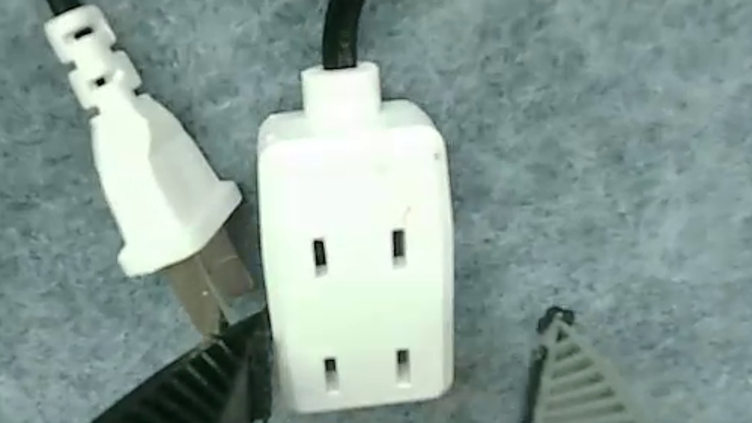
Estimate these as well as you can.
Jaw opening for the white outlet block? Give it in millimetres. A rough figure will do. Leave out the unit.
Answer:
30
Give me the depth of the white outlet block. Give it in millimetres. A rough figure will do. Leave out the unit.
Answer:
104
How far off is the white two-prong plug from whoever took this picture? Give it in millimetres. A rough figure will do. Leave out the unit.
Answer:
99
